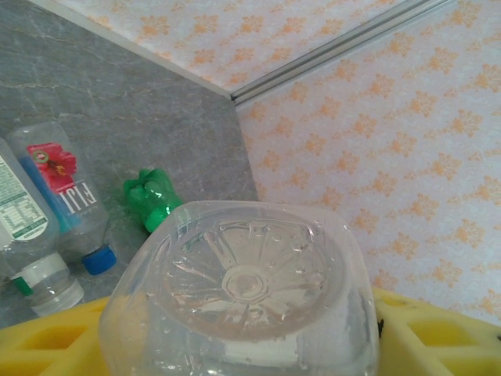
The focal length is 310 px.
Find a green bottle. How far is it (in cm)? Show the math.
Position in the image: (152, 197)
Endpoints: (133, 210), (171, 182)
Size in pixels = sqrt((171 - 133)^2 + (210 - 182)^2) = 47 px
Real size: about 6.0 cm
Depth = focal length * real size / size in pixels = 310 * 6.0 / 47 = 39.6 cm
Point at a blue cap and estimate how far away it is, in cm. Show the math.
Position in the image: (99, 260)
Endpoints: (94, 251), (105, 271)
Size in pixels = sqrt((105 - 94)^2 + (271 - 251)^2) = 23 px
Real size: about 2.4 cm
Depth = focal length * real size / size in pixels = 310 * 2.4 / 23 = 32.3 cm
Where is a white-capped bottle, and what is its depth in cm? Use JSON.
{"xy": [32, 262], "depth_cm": 25.9}
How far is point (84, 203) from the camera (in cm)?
31.0
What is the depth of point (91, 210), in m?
0.314
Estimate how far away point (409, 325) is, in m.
0.068
